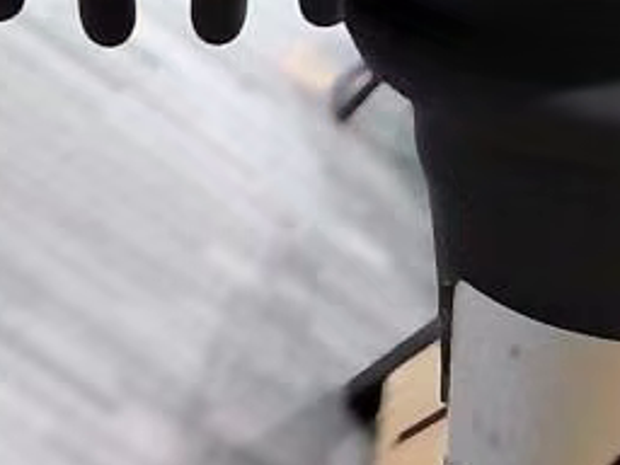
the point at (408,61) observed depth (mm)	85
the point at (534,403) depth from viewpoint (mm)	110
the point at (98,439) to the point at (534,403) dist (mm)	692
estimated 3D distance, the point at (10,330) to the point at (408,61) (mm)	728
nearest pick (the point at (277,245), the point at (98,439))	point at (98,439)
camera-to-point at (10,330) distance (mm)	726
the point at (393,294) range from camera (mm)	1094
